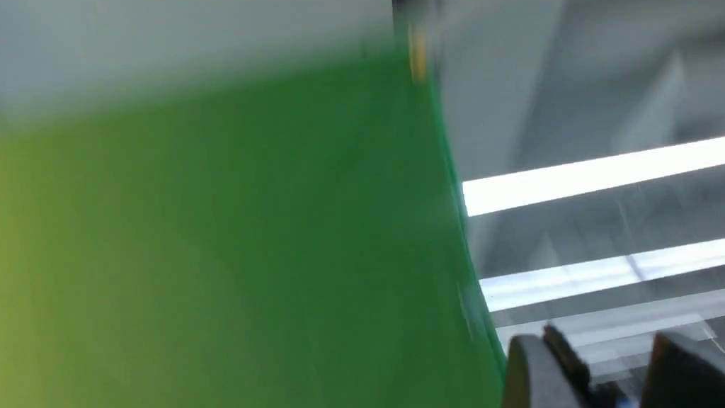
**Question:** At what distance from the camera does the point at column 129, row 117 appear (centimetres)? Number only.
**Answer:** 33.9

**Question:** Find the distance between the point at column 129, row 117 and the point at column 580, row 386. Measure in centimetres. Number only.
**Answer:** 29.8

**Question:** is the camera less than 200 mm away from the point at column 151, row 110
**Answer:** No

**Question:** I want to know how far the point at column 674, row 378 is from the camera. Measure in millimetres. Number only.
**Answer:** 94

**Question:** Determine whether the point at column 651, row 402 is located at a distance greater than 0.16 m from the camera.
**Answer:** No

